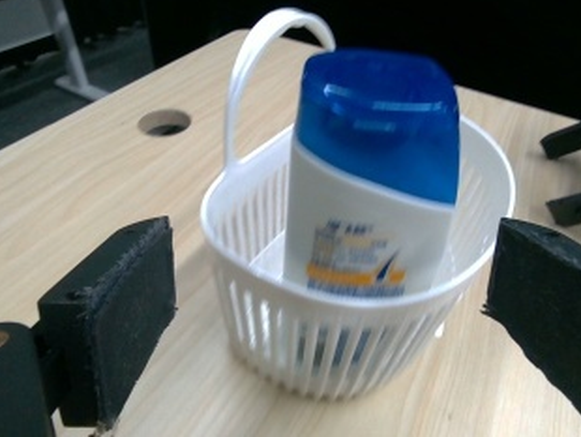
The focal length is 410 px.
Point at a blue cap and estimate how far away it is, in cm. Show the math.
Pixel: (377, 120)
Edges: (301, 108), (458, 133)
Apparent span = √((458 − 301)² + (133 − 108)²) = 159 px
True span ≈ 4.4 cm
Distance from the camera = focal length × true span / apparent span = 410 × 4.4 / 159 = 11.3 cm
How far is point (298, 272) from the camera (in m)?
0.15
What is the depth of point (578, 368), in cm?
7.3
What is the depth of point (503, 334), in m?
0.25
